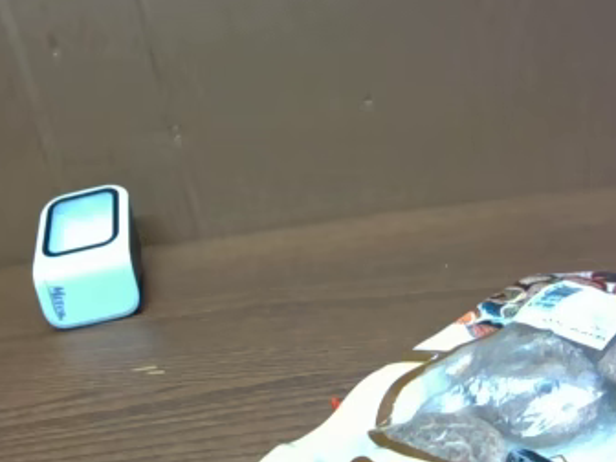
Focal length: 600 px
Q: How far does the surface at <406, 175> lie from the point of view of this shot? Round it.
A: That's 63 cm.
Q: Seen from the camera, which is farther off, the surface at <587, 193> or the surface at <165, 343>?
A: The surface at <587, 193> is the farther one.
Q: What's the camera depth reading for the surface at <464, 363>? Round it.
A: Approximately 29 cm.
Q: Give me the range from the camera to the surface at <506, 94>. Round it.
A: About 60 cm.
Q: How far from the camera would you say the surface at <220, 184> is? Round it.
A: The surface at <220, 184> sits about 64 cm away.
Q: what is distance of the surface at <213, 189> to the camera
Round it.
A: Roughly 64 cm from the viewpoint.
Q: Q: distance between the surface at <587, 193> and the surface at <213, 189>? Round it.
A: The distance is about 36 cm.
